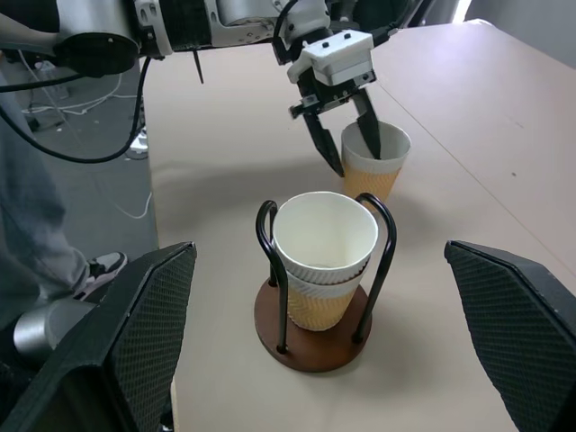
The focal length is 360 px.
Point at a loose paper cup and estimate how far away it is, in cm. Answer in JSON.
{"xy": [374, 166], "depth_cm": 34.6}
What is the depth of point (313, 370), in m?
0.28
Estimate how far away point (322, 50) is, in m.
0.30
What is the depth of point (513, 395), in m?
0.07
